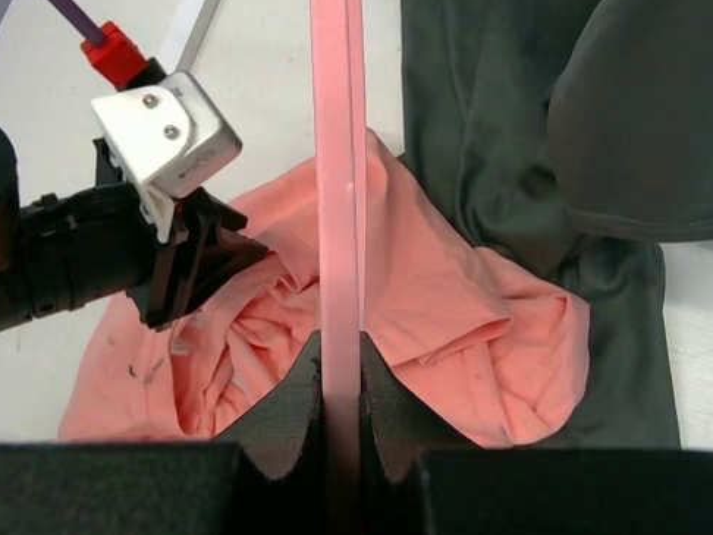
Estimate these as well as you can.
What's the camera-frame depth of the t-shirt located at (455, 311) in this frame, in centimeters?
35

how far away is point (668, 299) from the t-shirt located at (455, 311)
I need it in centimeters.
15

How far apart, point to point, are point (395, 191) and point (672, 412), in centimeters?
22

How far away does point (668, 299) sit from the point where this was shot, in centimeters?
38

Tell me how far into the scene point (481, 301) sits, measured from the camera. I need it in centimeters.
35

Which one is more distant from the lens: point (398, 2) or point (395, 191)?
point (398, 2)

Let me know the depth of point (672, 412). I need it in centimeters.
35

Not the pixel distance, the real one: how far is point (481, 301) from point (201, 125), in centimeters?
19

